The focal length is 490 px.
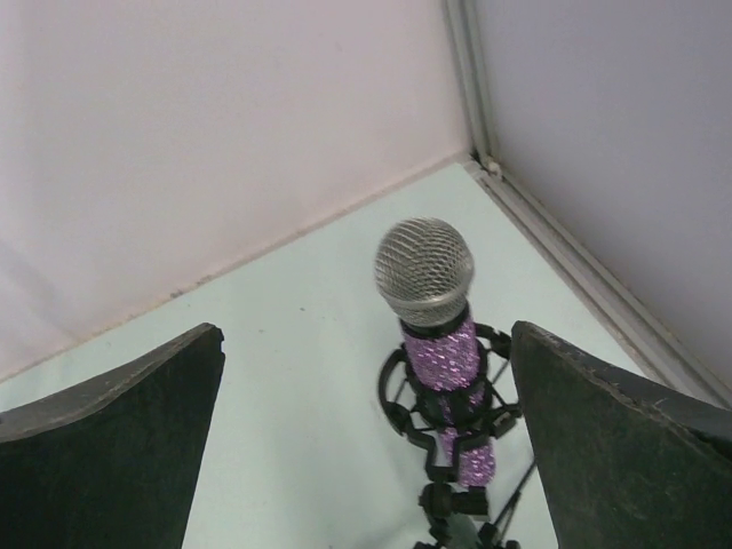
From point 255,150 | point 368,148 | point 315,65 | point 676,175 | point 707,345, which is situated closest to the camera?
point 676,175

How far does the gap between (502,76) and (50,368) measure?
75.1cm

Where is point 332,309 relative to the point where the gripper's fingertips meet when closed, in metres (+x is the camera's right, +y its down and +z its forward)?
(-0.042, 0.026, 0.470)

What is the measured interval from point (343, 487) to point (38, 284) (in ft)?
1.711

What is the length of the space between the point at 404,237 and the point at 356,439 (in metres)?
0.311

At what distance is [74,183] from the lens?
0.609 m

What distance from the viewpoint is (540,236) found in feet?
1.970

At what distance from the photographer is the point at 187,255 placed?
2.385 ft

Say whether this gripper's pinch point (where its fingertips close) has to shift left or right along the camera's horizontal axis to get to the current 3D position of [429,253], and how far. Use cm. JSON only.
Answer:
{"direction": "right", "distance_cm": 3.1}

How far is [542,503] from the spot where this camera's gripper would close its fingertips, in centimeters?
34.2

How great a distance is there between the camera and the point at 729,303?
1.309 feet

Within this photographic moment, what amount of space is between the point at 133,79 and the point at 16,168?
0.179 meters

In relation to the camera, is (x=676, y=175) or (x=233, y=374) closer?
(x=676, y=175)

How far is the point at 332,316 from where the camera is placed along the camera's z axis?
612mm

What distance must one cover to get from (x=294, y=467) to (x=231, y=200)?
1.229ft

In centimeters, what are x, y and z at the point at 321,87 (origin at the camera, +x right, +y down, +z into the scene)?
(-5.6, -23.9, 62.9)

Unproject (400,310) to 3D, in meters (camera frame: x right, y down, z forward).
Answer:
(0.018, 0.019, 0.254)

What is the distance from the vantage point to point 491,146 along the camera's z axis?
73.1 centimetres

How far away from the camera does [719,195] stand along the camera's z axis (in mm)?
356

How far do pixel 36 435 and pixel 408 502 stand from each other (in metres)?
0.423

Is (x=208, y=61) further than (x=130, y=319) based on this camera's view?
No

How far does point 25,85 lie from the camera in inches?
20.76

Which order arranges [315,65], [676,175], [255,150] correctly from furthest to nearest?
[255,150], [315,65], [676,175]

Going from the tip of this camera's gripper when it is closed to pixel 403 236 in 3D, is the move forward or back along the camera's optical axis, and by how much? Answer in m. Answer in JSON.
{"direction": "forward", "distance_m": 0.098}

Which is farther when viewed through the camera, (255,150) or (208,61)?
(255,150)

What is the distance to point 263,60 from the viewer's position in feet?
1.922

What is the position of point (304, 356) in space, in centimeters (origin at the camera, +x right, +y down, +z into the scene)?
(-7.3, 9.7, 58.4)
